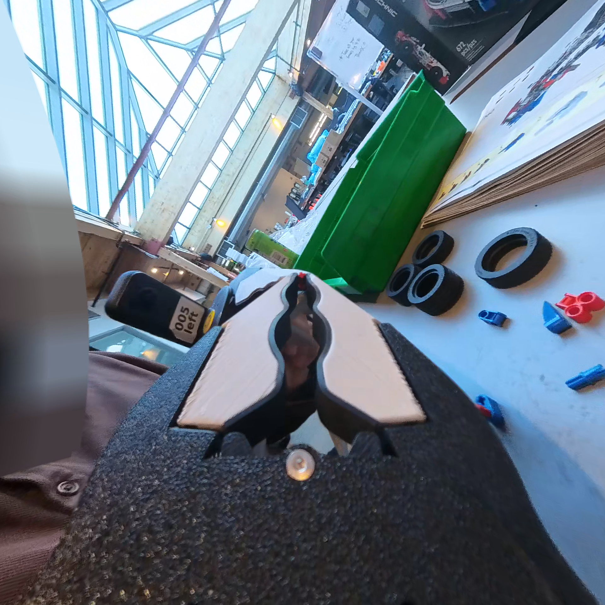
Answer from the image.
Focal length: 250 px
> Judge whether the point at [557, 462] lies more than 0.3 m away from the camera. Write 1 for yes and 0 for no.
0
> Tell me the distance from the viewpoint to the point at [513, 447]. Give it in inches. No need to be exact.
Approx. 5 in.
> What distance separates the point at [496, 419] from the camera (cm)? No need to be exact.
Approx. 14 cm.
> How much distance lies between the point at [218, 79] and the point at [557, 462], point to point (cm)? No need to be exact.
Approx. 635 cm.
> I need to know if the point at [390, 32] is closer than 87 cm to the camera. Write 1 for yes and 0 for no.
1
